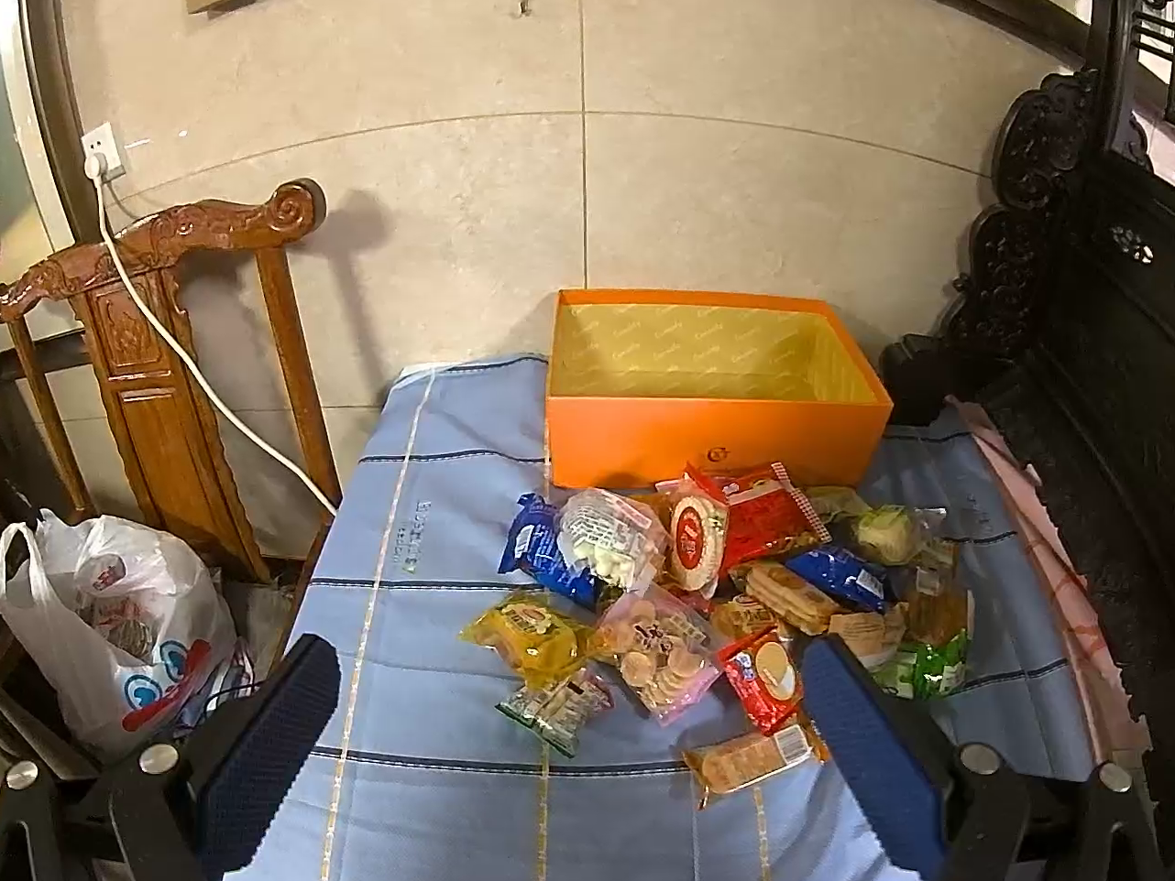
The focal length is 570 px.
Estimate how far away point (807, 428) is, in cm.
50.1
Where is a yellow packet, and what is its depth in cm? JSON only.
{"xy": [527, 630], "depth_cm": 41.0}
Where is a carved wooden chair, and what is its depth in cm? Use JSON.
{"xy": [155, 357], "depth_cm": 56.4}
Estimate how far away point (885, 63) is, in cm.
40.9
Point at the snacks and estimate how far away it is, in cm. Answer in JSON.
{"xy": [706, 603], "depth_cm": 43.6}
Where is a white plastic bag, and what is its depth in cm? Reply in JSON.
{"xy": [111, 613], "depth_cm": 57.0}
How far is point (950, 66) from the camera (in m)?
0.389
